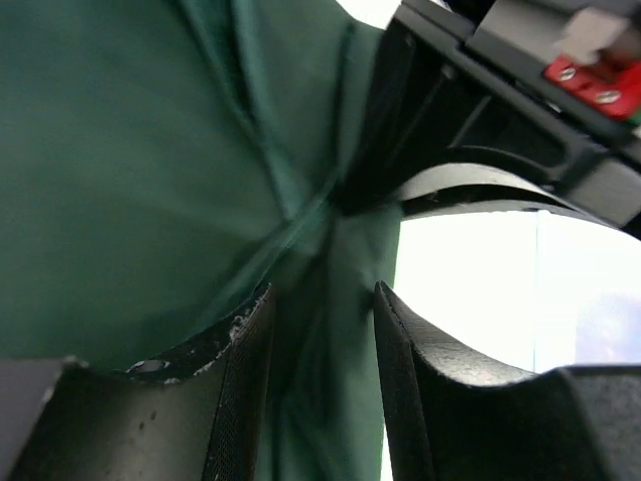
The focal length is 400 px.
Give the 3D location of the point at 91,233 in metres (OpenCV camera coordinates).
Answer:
(-0.070, -0.002, 0.121)

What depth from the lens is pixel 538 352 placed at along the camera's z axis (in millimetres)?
288

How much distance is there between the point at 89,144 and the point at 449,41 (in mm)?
110

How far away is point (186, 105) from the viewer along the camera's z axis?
0.145 m

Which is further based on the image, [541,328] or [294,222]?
[541,328]

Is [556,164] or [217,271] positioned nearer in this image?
[556,164]

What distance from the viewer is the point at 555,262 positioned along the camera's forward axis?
32.4cm

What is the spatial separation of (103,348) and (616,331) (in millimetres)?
462

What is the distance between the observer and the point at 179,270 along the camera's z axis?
136 millimetres

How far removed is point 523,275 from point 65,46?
298 millimetres

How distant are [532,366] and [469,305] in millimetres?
89

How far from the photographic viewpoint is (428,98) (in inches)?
4.85

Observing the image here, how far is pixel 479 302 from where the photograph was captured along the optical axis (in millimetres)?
253

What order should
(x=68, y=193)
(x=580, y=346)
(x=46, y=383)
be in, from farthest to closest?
1. (x=580, y=346)
2. (x=68, y=193)
3. (x=46, y=383)

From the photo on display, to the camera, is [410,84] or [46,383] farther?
[410,84]

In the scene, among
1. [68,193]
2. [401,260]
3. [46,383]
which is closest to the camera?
[46,383]

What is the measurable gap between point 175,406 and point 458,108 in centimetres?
9.9

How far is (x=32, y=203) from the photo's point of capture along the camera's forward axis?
4.43 inches

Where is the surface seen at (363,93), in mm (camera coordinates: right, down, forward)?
(19, -67, 179)

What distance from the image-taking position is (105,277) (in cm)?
12.2

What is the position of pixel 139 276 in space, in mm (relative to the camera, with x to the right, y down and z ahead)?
(-59, 12, 128)

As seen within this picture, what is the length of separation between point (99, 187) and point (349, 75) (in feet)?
0.389

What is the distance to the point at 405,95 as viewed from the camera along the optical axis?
0.132 metres
